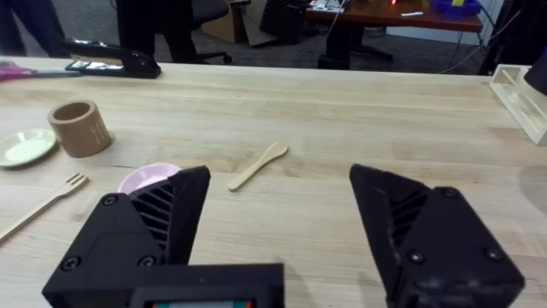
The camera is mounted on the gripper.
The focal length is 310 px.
Need to know how long the brown cup container at (79,128) is before moving on.
a) 149 mm b) 80 mm c) 278 mm
b)
How far from the camera would you say the brown cup container at (79,128) is?
a) 874 mm b) 404 mm c) 4098 mm d) 1893 mm
b)
Checking: how far is the wooden spoon at (259,165) from the pale wooden fork at (43,206)?
a) 255 mm b) 413 mm c) 670 mm d) 157 mm
a)
